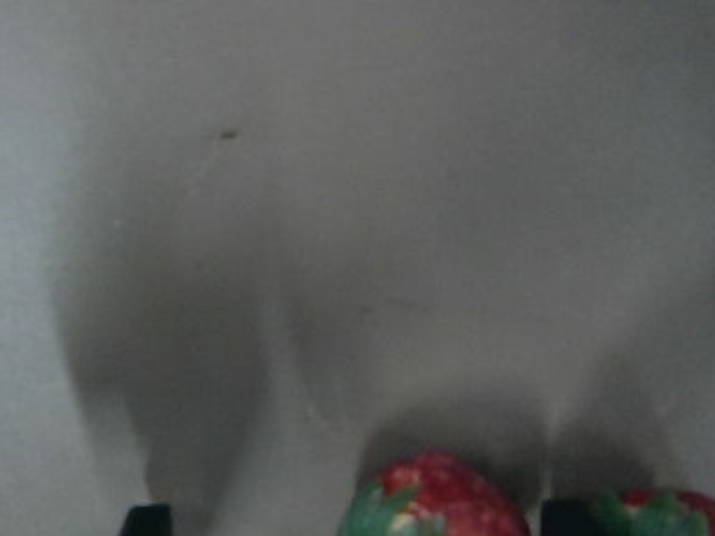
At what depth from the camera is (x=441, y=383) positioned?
14.8 centimetres

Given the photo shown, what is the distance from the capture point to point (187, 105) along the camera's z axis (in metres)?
0.120

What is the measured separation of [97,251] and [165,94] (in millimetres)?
27

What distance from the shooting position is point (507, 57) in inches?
4.94

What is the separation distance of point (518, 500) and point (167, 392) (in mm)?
69

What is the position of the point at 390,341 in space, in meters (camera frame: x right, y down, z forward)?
(0.005, 0.012, 0.143)

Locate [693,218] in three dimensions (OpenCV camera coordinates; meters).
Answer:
(0.054, -0.008, 0.142)

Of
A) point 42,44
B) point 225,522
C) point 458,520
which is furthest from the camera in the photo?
point 225,522

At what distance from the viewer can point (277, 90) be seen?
122 mm

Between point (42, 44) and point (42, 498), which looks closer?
point (42, 44)

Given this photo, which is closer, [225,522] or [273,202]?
[273,202]

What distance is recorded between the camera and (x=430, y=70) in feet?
0.407

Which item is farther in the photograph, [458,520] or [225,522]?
[225,522]

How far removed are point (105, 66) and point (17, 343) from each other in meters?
0.047

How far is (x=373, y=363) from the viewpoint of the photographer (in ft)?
0.473

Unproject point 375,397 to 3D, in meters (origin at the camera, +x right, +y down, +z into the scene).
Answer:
(0.003, 0.022, 0.147)

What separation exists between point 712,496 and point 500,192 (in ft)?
0.261

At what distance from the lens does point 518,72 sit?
127mm

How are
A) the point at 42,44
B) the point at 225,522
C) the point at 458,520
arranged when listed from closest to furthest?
the point at 42,44
the point at 458,520
the point at 225,522

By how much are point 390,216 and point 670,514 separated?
6.9 centimetres

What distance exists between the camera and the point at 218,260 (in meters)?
0.132

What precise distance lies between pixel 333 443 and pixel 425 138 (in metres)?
0.057

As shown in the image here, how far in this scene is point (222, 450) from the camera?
5.79 inches
